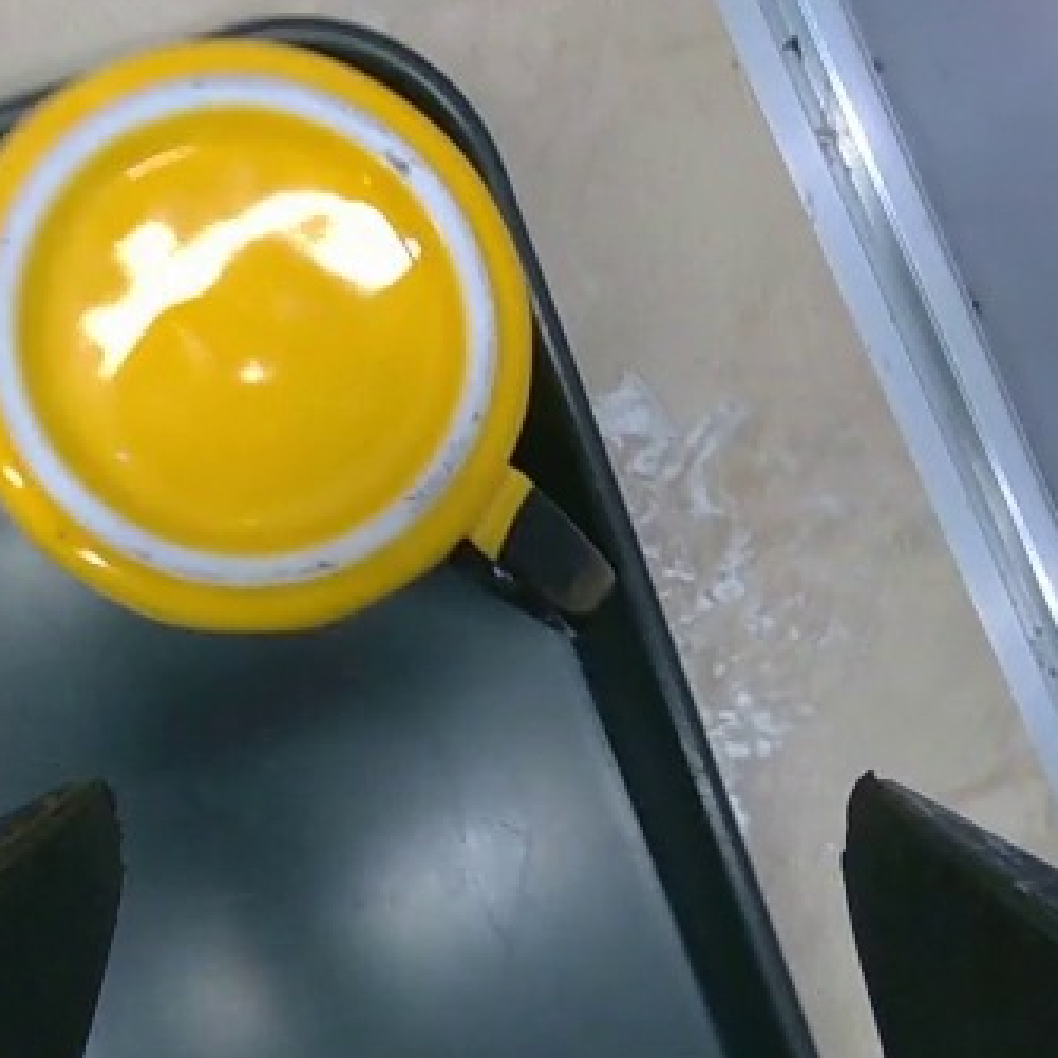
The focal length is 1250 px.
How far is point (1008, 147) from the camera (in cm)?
28.4
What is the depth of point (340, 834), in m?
0.267
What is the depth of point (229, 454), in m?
0.173
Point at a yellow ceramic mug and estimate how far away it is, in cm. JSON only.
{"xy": [235, 293], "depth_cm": 17.2}
